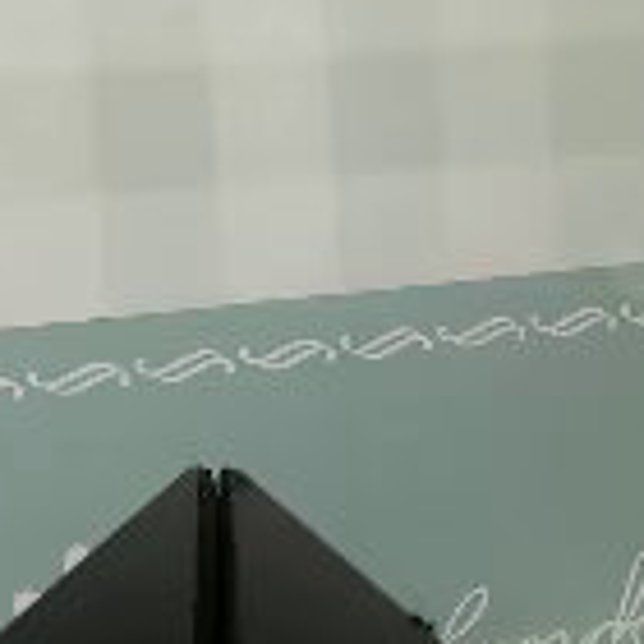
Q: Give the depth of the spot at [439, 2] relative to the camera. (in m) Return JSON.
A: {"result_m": 0.375}
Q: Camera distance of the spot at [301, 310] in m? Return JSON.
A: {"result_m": 0.371}
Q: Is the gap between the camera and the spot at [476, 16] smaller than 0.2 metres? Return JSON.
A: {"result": false}
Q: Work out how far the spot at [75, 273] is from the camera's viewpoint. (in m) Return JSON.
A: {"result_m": 0.349}
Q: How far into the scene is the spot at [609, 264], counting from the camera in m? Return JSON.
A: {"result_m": 0.400}
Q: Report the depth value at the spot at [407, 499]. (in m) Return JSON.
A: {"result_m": 0.387}
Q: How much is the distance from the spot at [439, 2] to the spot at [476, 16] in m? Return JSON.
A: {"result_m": 0.014}
